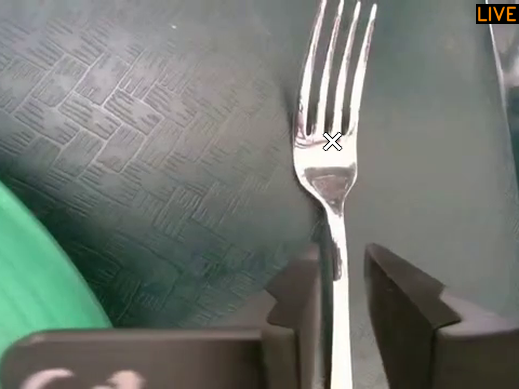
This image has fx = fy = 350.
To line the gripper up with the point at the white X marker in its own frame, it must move 3.0 centimeters up.
